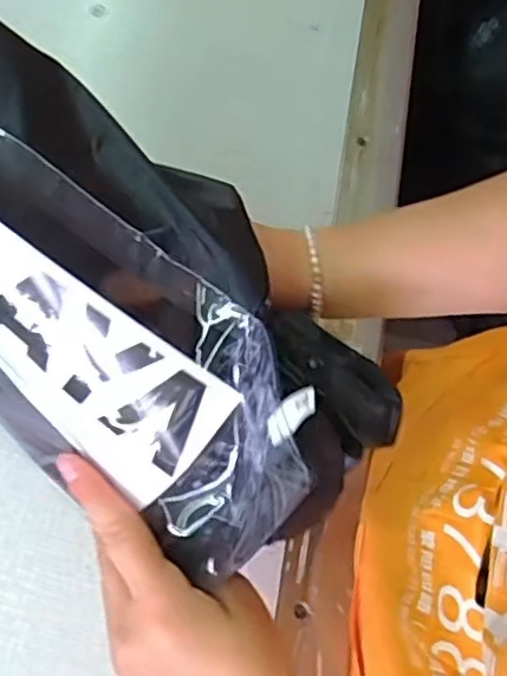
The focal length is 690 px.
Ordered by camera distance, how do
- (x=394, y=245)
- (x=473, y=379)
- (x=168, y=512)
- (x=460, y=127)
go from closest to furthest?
1. (x=168, y=512)
2. (x=394, y=245)
3. (x=473, y=379)
4. (x=460, y=127)

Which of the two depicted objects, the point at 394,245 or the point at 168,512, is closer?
the point at 168,512

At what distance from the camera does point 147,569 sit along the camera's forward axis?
0.293 meters

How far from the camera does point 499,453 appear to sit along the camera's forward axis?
367 millimetres

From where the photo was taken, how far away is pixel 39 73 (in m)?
0.281

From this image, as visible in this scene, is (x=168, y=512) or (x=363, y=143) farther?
(x=363, y=143)

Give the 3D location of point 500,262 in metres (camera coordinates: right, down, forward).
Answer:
(0.114, -0.037, 0.329)

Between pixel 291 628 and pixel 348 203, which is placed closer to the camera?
pixel 291 628

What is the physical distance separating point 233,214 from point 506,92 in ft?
2.406

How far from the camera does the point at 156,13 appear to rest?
593 millimetres

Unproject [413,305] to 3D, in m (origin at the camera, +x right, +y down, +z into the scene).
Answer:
(0.080, -0.018, 0.356)

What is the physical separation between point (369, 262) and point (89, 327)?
0.146 metres

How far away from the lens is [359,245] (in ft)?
1.111

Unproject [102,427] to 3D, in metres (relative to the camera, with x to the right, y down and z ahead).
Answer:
(-0.063, 0.036, 0.286)

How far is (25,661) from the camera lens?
1.433 feet

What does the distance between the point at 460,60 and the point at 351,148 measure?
0.465 m

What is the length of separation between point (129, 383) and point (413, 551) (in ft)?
0.634

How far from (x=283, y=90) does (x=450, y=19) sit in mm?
487

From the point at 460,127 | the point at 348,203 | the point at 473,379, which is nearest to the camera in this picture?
the point at 473,379

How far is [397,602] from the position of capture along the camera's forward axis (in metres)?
0.388

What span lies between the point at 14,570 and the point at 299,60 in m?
0.459

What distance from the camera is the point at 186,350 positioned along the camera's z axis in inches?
10.83

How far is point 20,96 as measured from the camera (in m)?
0.267
